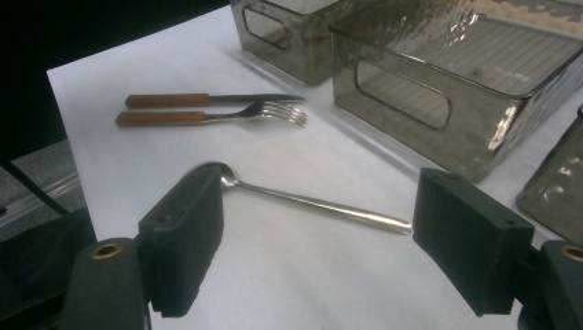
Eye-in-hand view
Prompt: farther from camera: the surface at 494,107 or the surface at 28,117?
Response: The surface at 28,117.

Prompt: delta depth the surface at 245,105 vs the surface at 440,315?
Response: Around 15.4 centimeters.

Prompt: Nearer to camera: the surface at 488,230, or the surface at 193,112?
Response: The surface at 488,230.

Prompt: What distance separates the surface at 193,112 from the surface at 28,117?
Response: Around 116.3 centimeters.

